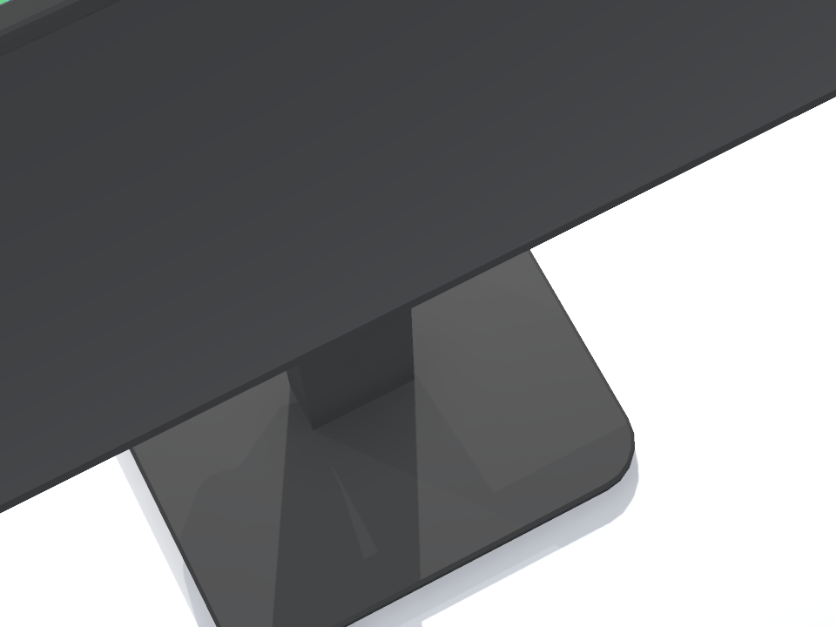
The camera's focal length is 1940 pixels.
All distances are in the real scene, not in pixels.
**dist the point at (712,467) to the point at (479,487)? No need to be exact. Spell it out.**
one hundred fourteen millimetres

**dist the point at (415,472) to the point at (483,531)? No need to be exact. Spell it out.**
forty-three millimetres

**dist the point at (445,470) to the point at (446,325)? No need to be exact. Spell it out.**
seventy-three millimetres

